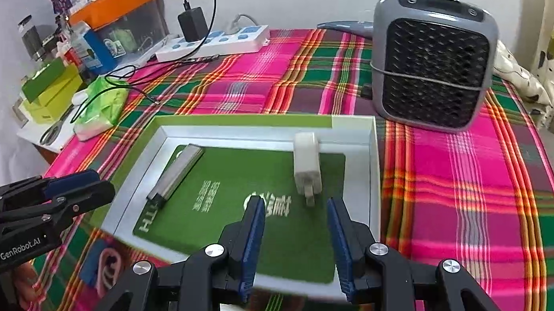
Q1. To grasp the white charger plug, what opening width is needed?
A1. 19 millimeters

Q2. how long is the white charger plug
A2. 59 millimeters

